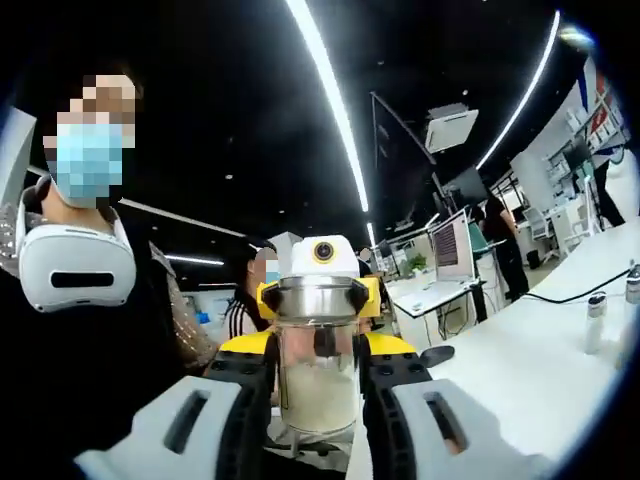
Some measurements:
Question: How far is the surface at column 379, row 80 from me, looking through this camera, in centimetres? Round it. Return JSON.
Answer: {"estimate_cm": 184}

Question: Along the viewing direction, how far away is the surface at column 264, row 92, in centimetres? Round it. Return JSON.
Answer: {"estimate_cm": 184}

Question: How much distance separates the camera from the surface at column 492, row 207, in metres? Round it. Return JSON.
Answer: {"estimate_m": 1.50}

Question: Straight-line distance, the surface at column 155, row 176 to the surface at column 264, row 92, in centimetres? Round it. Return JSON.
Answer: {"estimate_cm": 204}

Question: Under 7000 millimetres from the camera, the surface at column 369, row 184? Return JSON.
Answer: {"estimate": true}

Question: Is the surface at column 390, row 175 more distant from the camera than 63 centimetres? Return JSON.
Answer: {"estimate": true}

